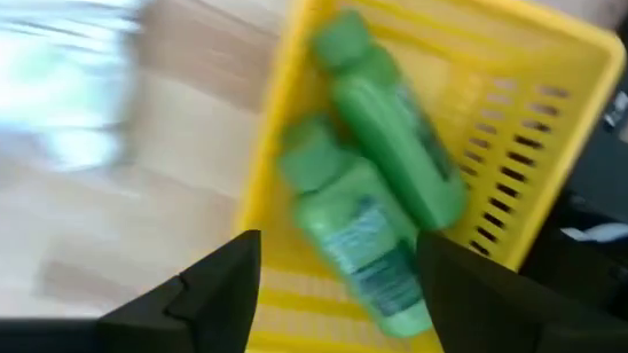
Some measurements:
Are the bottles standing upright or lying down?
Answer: The bottles are lying down.
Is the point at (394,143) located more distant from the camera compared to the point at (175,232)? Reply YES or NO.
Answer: NO.
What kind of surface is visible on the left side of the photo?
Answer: A light wood-look surface
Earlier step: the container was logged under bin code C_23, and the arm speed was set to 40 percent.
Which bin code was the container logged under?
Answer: The container was logged under bin code C_23.
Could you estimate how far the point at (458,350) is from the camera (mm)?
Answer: About 82 millimeters.
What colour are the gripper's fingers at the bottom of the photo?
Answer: Black
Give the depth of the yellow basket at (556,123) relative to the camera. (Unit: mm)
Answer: About 149 millimeters.
